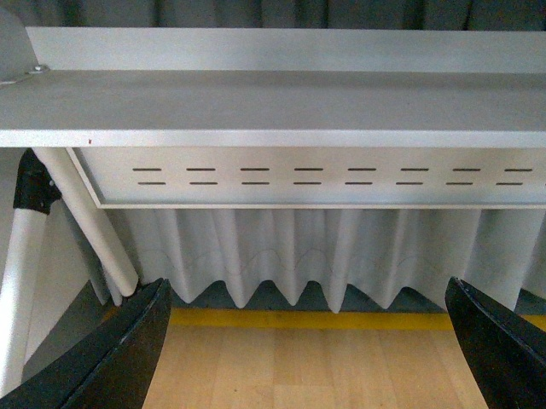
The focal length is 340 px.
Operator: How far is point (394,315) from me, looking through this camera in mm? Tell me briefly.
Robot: The range from the camera to point (394,315) is 826 millimetres.
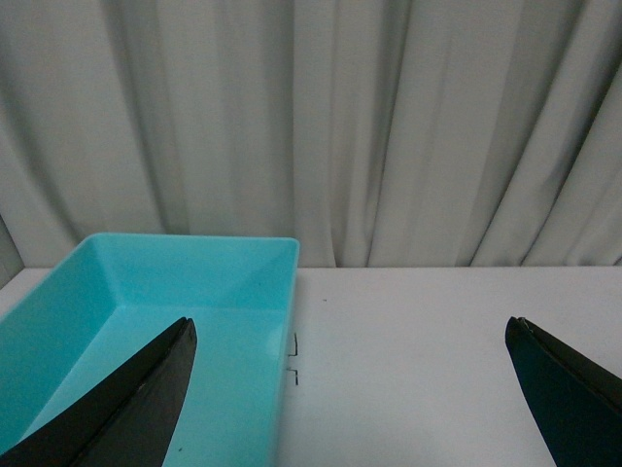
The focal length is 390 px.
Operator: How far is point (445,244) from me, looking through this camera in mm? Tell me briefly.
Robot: The range from the camera to point (445,244) is 543 millimetres.
